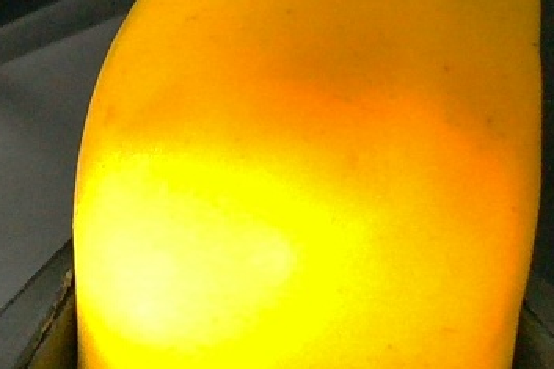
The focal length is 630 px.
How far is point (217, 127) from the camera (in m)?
0.069
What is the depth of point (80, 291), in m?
0.076
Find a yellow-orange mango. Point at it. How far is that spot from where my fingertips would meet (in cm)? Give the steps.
Where the fingertips would meet: at (258, 247), depth ≈ 10.0 cm
Yellow-orange mango: at (311, 178), depth ≈ 6.6 cm
Forward = object depth - fingertip depth = 6.6 - 10.0 = -3.4 cm
Right of the fingertips ≈ 0.3 cm
Down from the fingertips ≈ -1.5 cm
Distance = √(forward² + right² + down²) = √((-3.4)² + 0.3² + (-1.5)²) = 3.7 cm
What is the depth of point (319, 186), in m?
0.066
